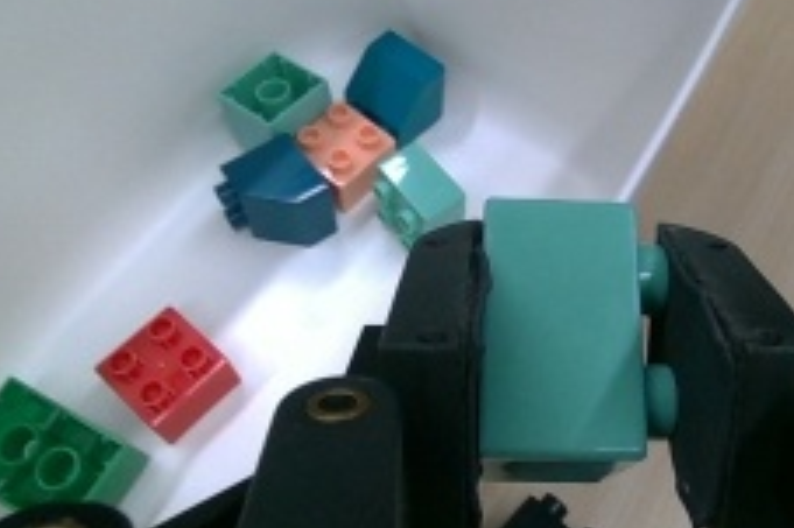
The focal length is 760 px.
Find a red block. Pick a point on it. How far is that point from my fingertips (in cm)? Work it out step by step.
Where the fingertips would meet: pixel (571, 302), depth: about 11.4 cm
Red block: pixel (169, 368), depth: about 25.2 cm
Ahead = object depth - fingertip depth = 25.2 - 11.4 = 13.8 cm
Right of the fingertips: about -12.2 cm
Down from the fingertips: about 3.1 cm
Distance = sqrt(ahead^2 + right^2 + down^2) = sqrt(13.8^2 + (-12.2)^2 + 3.1^2) = 18.7 cm
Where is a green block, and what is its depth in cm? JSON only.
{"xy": [43, 449], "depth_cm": 23.3}
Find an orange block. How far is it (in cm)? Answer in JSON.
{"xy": [348, 152], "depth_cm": 29.5}
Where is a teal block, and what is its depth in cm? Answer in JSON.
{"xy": [561, 333], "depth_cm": 8.3}
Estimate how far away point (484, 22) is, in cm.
30.1
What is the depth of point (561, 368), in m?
0.082
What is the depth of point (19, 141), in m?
0.237
